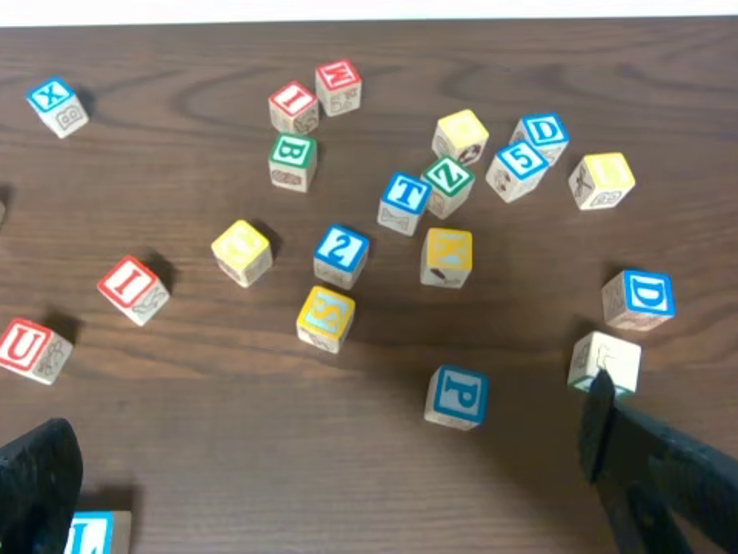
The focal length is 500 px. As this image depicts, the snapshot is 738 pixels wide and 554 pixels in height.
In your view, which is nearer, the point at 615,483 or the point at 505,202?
the point at 615,483

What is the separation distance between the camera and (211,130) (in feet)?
1.37

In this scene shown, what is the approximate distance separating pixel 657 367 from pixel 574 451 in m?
0.30

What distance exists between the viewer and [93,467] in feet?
0.97

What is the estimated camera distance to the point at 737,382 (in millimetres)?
357

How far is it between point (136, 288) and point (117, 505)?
0.13 m

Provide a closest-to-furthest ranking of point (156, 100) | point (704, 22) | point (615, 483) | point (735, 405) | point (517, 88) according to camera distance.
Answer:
1. point (615, 483)
2. point (735, 405)
3. point (156, 100)
4. point (517, 88)
5. point (704, 22)

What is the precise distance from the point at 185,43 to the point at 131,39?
0.05m

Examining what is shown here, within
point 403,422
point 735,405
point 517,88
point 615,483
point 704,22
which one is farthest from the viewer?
point 704,22

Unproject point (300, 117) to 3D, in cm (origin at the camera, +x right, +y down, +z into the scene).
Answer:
(-5.5, -12.8, 39.6)

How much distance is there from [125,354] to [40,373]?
0.05 metres

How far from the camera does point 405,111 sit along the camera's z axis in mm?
441

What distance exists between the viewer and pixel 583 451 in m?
0.10

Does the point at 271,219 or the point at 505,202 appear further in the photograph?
the point at 505,202

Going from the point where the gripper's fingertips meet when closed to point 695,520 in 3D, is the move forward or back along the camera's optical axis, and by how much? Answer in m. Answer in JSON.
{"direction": "back", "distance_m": 0.024}

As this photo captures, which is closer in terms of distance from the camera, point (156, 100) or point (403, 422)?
point (403, 422)

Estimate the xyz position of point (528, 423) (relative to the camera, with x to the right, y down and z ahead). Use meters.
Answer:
(0.102, 0.095, 0.332)

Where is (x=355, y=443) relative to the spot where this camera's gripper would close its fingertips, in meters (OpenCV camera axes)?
(0.000, 0.071, 0.222)

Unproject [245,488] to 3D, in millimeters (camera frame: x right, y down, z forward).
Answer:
(-76, 129, 299)

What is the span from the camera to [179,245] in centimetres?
36.6

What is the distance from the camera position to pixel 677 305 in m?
0.38

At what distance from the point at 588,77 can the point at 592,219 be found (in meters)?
0.16

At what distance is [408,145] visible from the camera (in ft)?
1.39

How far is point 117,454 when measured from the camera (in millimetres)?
300

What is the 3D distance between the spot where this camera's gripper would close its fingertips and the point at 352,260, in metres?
0.25

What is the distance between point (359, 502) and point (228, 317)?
0.15 meters

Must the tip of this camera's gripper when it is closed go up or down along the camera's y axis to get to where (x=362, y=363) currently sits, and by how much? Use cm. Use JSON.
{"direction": "down", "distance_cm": 2.4}
